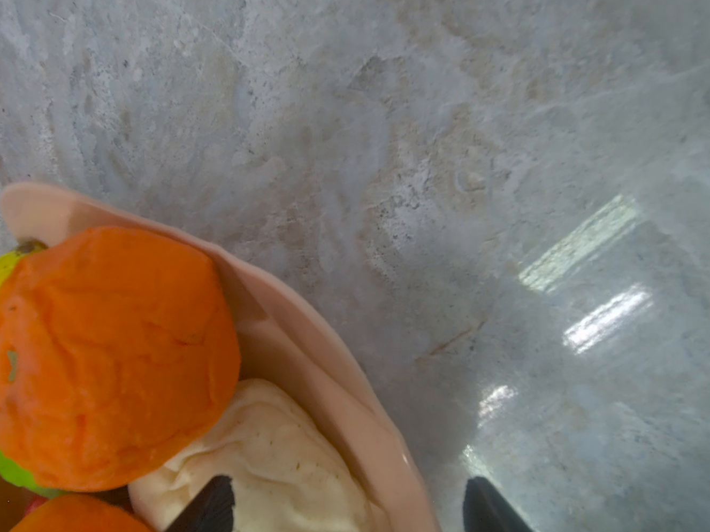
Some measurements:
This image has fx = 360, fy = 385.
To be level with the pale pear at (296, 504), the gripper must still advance 1.3 cm.
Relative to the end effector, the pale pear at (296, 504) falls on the left.
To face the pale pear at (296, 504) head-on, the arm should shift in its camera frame down.
